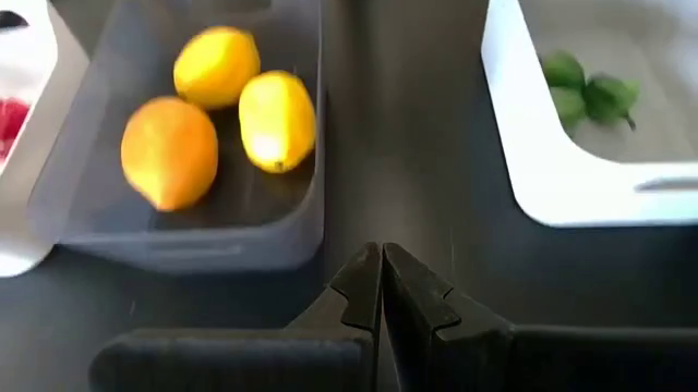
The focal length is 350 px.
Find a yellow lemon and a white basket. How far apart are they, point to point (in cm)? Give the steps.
Yellow lemon: pixel (277, 112), depth: about 22.0 cm
White basket: pixel (616, 183), depth: about 16.1 cm
Gap across the image: about 17.5 cm
Depth gap = 22.0 - 16.1 = 5.9 cm
Distance = sqrt(gap across the image^2 + depth gap^2) = sqrt(17.5^2 + 5.9^2) = 18.5 cm
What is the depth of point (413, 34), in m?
0.32
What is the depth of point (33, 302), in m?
0.23
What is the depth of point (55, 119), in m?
0.24
